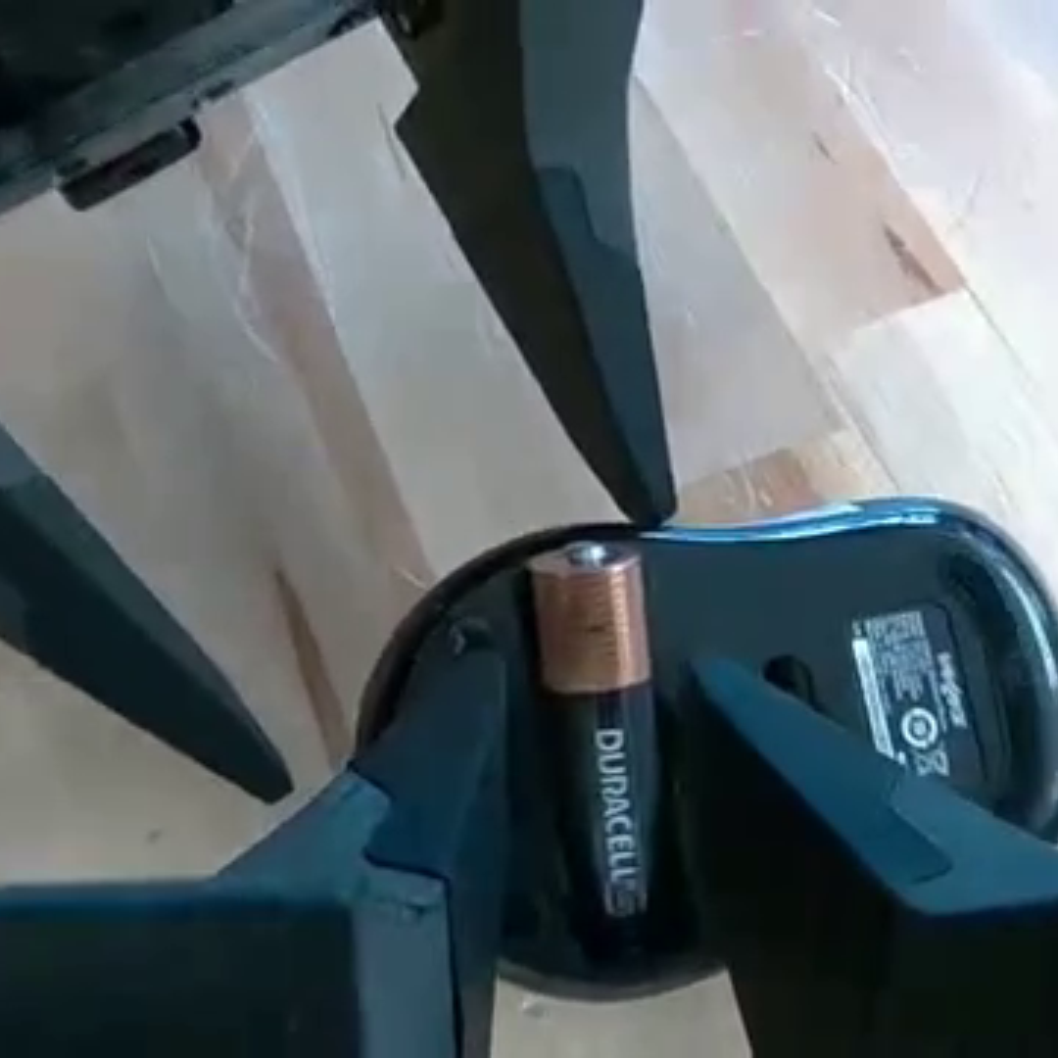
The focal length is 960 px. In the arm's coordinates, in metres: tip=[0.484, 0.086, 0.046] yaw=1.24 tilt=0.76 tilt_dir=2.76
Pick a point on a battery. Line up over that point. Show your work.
Battery: pixel (595, 747)
Spot straight below the gripper: (605, 707)
Error right in the image ≈ -0.002 m
Error up in the image ≈ -0.005 m
Image right, in the arm's axes = (cos(yaw), sin(yaw)) = (cos(1.24), sin(1.24)) = (0.325, 0.946)
Image up, in the arm's axes = (-sin(yaw), cos(yaw)) = (-0.946, 0.325)
Move = error right * image right + error up * image up = -0.002 * (0.325, 0.946) + (-0.005) * (-0.946, 0.325) = (0.004, -0.004) m
New position = tip + move = (0.484, 0.086) + (0.004, -0.004) = (0.488, 0.082) m
Length of the move = sqrt(0.004^2 + (-0.004)^2) = 0.006 m
Lined up to begin with (within 0.02 m)? 0.006 < 0.02, so yes
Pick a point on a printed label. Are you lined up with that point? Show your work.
Printed label: pixel (897, 677)
Spot straight below the gripper: (605, 707)
Error right in the image ≈ 0.040 m
Error up in the image ≈ 0.006 m
Image right, in the arm's axes = (cos(yaw), sin(yaw)) = (cos(1.24), sin(1.24)) = (0.325, 0.946)
Image up, in the arm's axes = (-sin(yaw), cos(yaw)) = (-0.946, 0.325)
Move = error right * image right + error up * image up = 0.040 * (0.325, 0.946) + 0.006 * (-0.946, 0.325) = (0.007, 0.040) m
New position = tip + move = (0.484, 0.086) + (0.007, 0.040) = (0.491, 0.126) m
Length of the move = sqrt(0.007^2 + 0.040^2) = 0.041 m
Lined up (within 0.02 m)? 0.041 >= 0.02, so no
